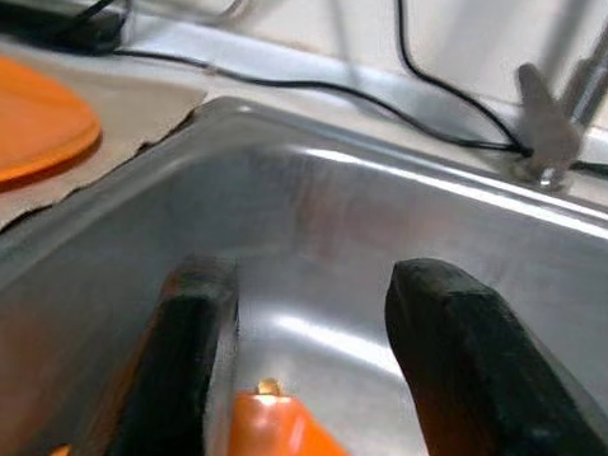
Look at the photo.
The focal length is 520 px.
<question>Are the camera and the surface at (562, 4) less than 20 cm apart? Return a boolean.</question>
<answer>false</answer>
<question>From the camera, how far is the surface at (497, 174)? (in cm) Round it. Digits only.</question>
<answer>39</answer>
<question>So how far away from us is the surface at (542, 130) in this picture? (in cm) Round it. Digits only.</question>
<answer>35</answer>
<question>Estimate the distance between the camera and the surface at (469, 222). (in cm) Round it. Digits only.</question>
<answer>37</answer>
